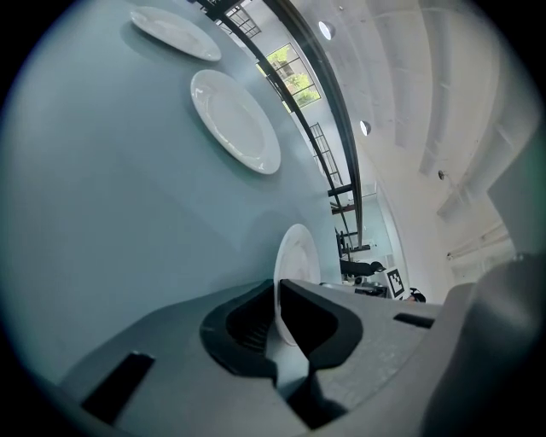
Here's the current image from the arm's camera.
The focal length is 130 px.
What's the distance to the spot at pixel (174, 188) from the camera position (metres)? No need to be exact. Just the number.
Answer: 0.07
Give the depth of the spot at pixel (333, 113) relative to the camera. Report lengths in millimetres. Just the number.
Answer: 537
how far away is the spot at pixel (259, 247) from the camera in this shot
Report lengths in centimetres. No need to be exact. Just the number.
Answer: 12
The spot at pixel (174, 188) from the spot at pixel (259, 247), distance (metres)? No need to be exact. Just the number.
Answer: 0.09
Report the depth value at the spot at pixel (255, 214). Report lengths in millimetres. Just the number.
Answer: 131
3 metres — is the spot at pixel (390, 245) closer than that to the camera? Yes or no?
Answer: No
